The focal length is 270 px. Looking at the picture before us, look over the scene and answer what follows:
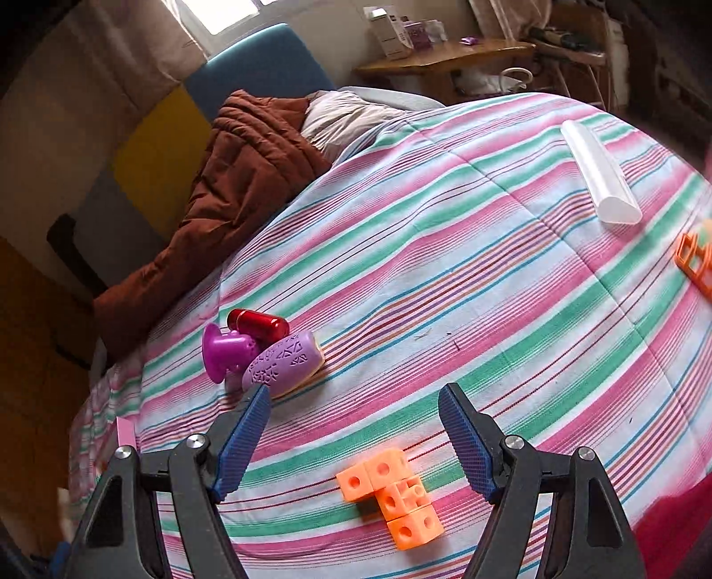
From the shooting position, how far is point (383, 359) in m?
0.187

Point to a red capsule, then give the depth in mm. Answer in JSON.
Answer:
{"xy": [258, 324], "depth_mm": 228}

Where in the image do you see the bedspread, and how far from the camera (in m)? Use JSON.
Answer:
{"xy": [445, 267], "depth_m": 0.202}

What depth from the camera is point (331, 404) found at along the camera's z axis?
18.7cm

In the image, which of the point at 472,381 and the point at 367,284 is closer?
the point at 472,381

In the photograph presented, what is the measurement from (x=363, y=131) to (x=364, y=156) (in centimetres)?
9.7

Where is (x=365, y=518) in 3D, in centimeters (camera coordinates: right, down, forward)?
(0.7, 12.8, 13.4)

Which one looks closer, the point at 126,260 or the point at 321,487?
the point at 321,487

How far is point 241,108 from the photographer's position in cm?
36.6

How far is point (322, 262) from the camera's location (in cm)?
26.2

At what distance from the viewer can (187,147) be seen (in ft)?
1.967

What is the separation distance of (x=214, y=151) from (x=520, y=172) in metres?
0.462

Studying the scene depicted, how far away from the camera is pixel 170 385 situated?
0.276 m

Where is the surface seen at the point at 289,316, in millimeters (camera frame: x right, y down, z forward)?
(-59, 4, 246)

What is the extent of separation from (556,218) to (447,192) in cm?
10.8

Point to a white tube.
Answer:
[598,176]

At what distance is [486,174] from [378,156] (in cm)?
14.8

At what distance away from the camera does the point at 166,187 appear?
0.649m

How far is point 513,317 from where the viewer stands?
0.159m
